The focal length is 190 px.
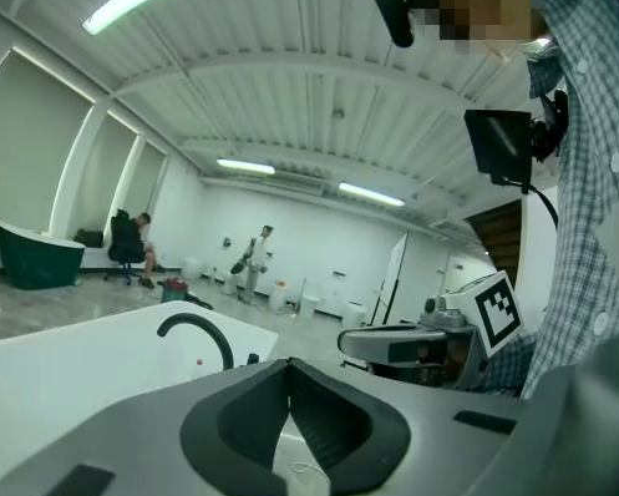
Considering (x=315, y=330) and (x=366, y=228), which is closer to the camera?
(x=315, y=330)

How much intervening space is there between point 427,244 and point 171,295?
5526 mm

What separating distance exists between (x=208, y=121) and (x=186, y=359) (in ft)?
11.41

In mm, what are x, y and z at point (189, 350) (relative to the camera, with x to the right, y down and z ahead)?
(-765, 669, 964)

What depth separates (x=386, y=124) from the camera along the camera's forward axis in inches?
83.16

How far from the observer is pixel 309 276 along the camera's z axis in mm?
4557

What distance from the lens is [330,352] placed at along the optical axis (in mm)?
2435

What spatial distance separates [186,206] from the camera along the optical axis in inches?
164.07

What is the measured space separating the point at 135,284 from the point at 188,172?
3024 millimetres

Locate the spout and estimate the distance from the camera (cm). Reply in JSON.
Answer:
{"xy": [218, 334], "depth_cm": 34.8}

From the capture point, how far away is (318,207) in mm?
4656

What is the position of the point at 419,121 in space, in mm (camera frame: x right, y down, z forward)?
(1308, -1475, 1891)

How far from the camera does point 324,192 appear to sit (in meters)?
4.63

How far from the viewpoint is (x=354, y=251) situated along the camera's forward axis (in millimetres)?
4598

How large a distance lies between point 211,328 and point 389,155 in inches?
126.14

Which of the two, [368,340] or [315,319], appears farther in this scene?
[315,319]

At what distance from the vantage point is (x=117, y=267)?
239.6cm

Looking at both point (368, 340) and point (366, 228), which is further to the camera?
point (366, 228)
